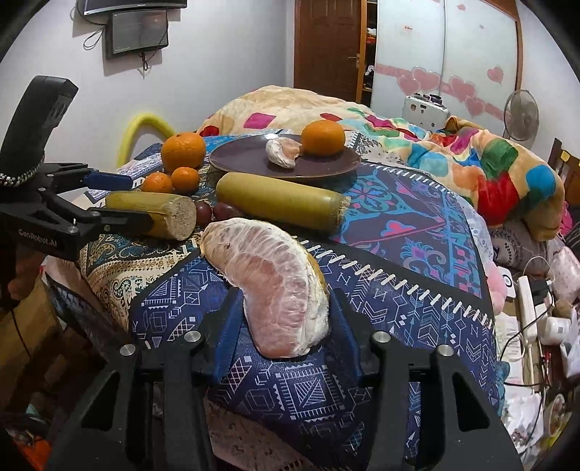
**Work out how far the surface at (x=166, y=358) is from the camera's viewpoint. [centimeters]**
6.1cm

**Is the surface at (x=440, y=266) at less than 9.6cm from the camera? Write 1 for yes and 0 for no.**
0

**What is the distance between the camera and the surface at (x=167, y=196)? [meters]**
0.155m

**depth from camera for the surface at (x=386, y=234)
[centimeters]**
18.2cm

